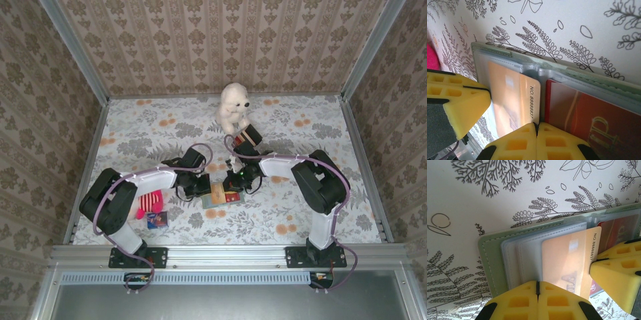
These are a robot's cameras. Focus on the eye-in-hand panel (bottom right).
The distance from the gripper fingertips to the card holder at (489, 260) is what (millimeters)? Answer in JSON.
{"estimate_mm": 40}

